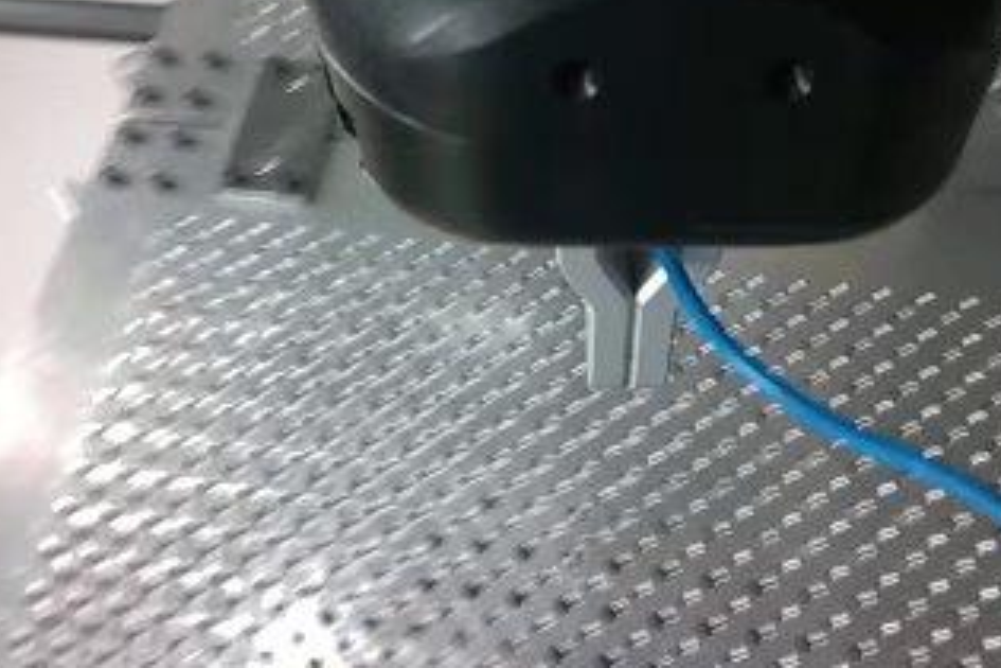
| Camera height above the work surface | 16 in. |
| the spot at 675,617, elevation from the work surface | 0 in. |
